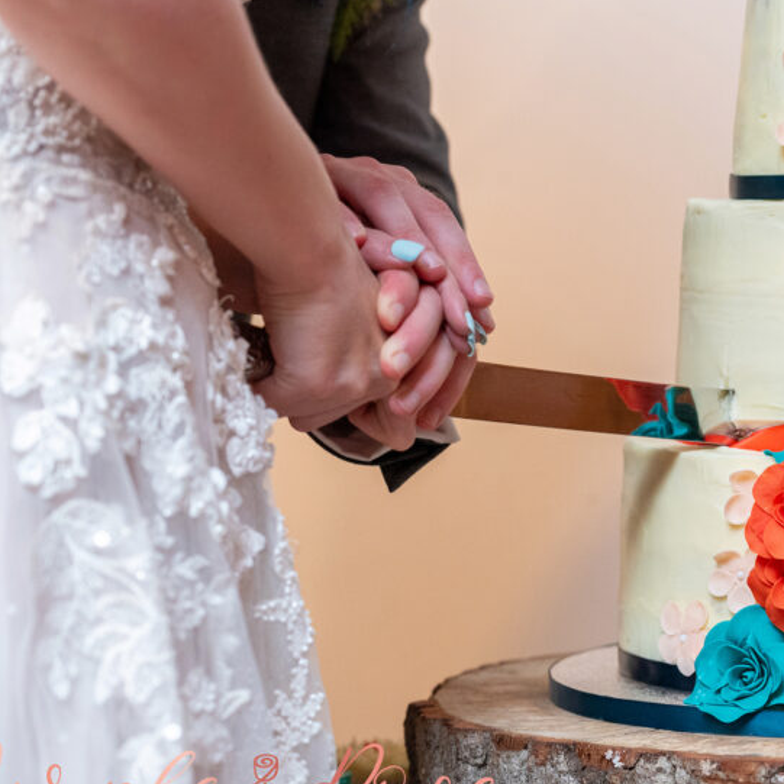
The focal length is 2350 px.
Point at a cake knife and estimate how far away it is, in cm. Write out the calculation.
Pixel: (532, 400)
Endpoints: (247, 374), (741, 432)
Size in pixels = sqrt((741 - 247)^2 + (432 - 374)^2) = 497 px
True size: about 28.9 cm
Depth = focal length * true size / size in pixels = 2350 * 28.9 / 497 = 136.6 cm
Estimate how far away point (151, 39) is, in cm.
90.3
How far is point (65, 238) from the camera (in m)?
0.94
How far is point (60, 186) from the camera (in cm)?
94.9
